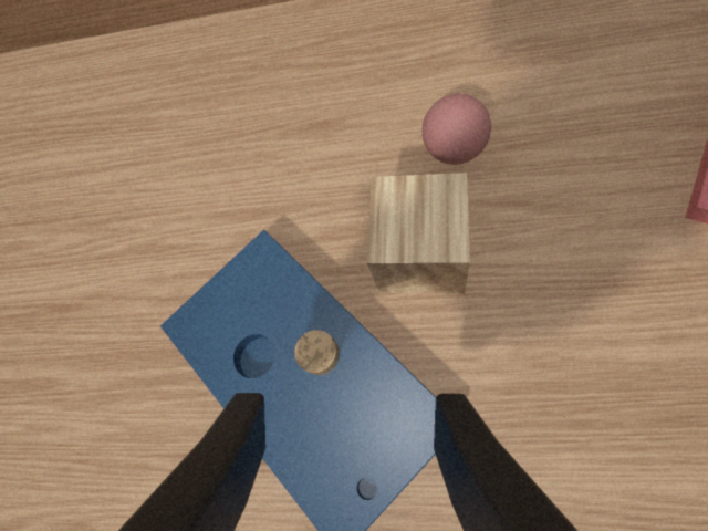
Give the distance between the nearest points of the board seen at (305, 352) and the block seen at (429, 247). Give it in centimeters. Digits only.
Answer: 1.6
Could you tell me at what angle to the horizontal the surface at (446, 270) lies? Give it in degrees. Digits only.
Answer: 90
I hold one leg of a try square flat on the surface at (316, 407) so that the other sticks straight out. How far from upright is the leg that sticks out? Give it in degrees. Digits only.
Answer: 0
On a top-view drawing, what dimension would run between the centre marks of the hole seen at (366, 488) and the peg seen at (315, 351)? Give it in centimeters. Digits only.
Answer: 5.1
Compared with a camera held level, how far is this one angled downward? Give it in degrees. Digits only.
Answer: 67
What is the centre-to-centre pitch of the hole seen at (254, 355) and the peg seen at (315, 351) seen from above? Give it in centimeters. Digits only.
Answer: 2.8
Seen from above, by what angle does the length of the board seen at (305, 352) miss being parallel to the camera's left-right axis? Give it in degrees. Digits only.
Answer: 46
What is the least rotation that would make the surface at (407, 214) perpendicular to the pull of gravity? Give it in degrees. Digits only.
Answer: 0
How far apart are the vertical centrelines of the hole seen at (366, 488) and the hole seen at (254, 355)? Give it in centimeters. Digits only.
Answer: 6.6
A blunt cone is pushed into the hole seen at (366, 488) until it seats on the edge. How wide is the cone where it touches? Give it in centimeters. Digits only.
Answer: 0.7
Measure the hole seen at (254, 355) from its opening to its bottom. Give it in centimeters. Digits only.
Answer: 0.8
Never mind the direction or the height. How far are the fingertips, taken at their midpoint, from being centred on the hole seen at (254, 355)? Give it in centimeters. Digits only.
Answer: 5.4
